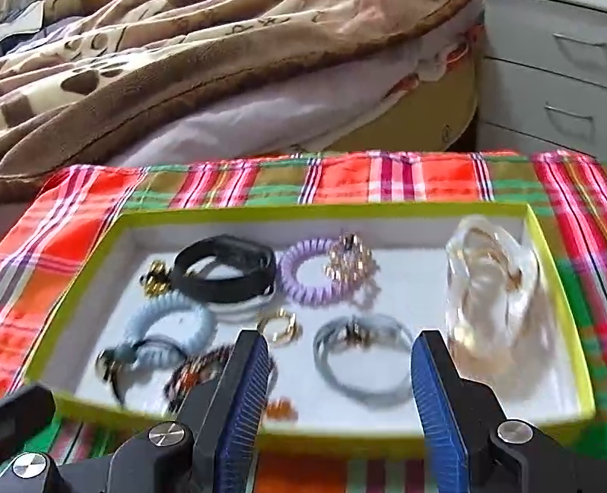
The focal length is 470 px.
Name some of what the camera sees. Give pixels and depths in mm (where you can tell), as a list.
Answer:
- purple coil hair tie (313, 280)
- brown blanket (96, 82)
- black wristband (224, 270)
- gold ring (279, 325)
- shallow yellow-green tray (571, 348): 191 mm
- light-blue coil tie (172, 325)

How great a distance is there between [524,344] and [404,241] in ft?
0.338

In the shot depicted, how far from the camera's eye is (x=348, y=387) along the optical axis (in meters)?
0.221

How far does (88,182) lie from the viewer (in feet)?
1.330

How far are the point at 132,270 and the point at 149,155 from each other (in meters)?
0.267

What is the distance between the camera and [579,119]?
0.728 m

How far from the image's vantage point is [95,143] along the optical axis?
531 millimetres

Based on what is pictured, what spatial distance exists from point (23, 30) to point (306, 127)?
6.640 ft

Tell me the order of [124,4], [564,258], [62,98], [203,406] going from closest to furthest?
[203,406] → [564,258] → [62,98] → [124,4]

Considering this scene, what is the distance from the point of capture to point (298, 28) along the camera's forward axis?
660 millimetres

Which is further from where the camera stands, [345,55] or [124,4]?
[124,4]

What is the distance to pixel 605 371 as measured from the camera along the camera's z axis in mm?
203

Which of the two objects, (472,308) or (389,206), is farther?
(389,206)

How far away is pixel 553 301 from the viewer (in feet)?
0.720

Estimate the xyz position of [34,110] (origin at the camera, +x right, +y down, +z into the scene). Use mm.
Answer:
(-502, -244, 739)

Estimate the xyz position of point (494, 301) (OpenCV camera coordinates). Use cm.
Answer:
(9.3, 2.7, 21.4)

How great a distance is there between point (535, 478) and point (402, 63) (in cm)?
74.0

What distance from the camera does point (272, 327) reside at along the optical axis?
26.1 centimetres
